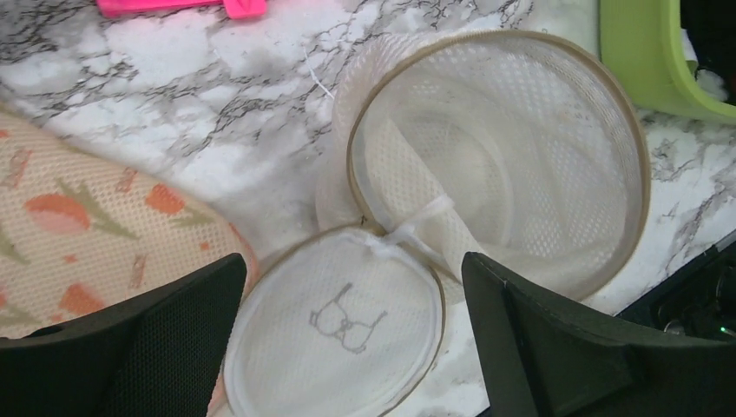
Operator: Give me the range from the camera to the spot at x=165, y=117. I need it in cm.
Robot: 23.5cm
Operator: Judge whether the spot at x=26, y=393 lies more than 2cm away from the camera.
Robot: yes
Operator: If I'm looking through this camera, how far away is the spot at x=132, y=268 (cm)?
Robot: 21.7cm
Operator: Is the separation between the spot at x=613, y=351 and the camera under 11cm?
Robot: yes
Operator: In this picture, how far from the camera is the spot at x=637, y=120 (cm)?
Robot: 16.2cm
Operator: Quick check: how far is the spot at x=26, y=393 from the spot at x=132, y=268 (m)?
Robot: 0.186m
